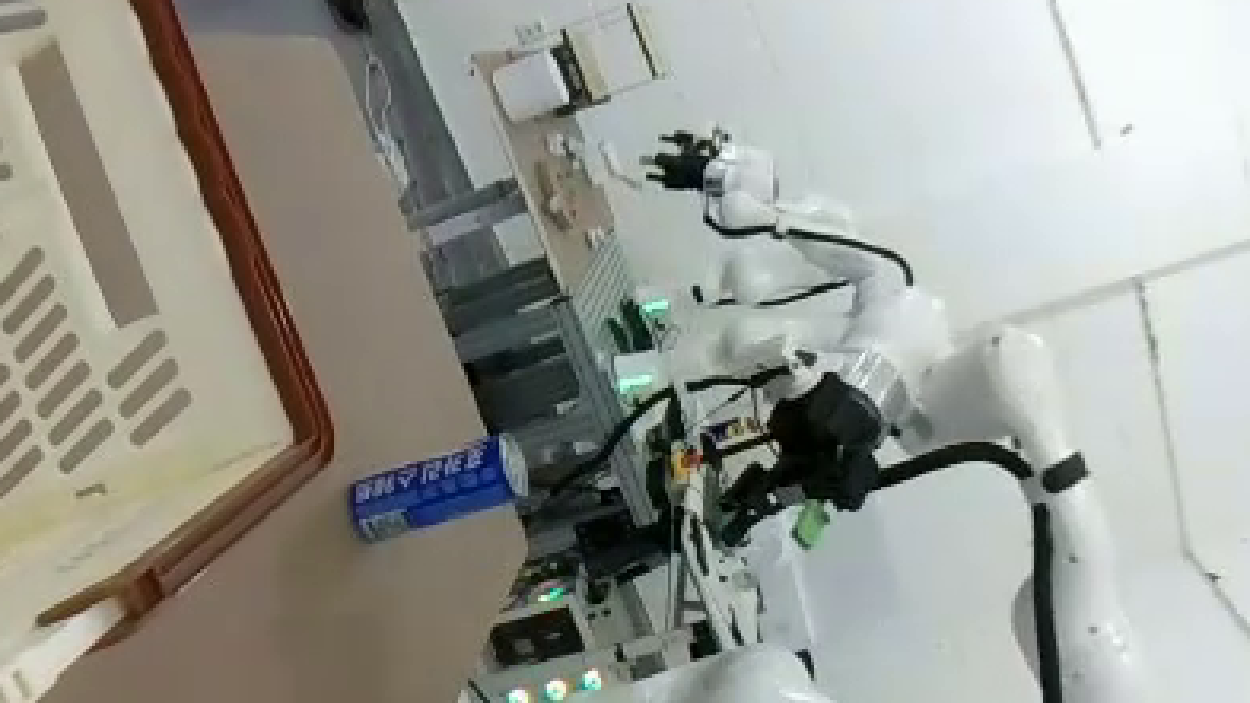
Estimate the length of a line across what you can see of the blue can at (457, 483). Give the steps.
Physical size ≈ 13.5 cm
Endpoints: (353, 517), (523, 463)
Apparent size = √((523 − 353)² + (517 − 463)²) = 178 px
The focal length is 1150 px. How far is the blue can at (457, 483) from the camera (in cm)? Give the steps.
Distance = focal length × physical size ÷ apparent size = 1150 × 13.5 ÷ 178 = 87.2 cm
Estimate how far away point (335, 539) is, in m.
0.842
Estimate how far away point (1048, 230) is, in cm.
388.2
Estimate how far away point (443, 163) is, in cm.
428.8
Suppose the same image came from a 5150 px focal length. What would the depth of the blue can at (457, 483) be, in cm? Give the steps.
Distance = focal length × physical size ÷ apparent size = 5150 × 13.5 ÷ 178 = 390.6 cm
